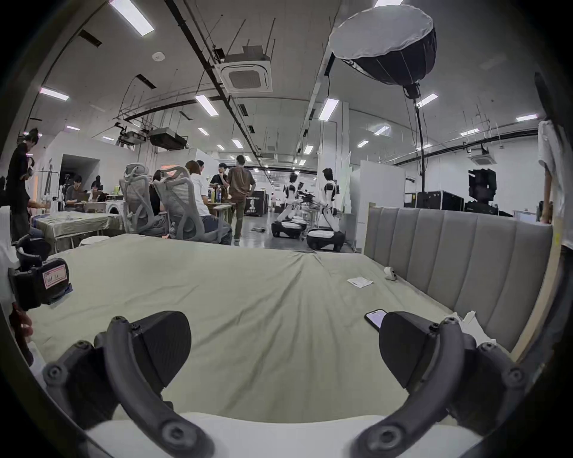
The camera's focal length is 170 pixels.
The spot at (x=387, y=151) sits 6.26 m from the camera.
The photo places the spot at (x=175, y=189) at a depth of 1.12 m.
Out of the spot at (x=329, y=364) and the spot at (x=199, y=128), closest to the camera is the spot at (x=329, y=364).
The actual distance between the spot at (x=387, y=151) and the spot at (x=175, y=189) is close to 8.08 m.
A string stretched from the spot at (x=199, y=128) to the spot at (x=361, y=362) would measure 8.48 m.
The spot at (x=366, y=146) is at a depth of 6.19 m.
